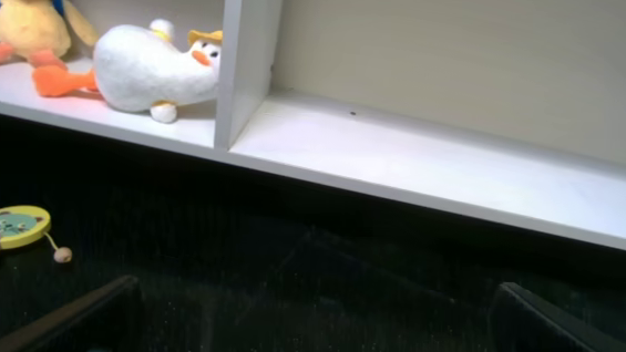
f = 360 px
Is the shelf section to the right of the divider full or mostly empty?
Mostly empty
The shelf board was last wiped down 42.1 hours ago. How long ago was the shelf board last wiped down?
42.1 hours ago
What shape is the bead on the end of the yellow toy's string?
The bead is round, like a little ball.
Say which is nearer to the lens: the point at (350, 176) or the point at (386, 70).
The point at (350, 176).
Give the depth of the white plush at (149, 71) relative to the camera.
~12.0 inches.
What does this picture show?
A white shelf with soft toys in its left section stands above a dark surface, where a small toy lies at the left and gripper fingers show at the bottom corners.
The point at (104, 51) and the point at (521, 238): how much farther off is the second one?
~5.8 inches.
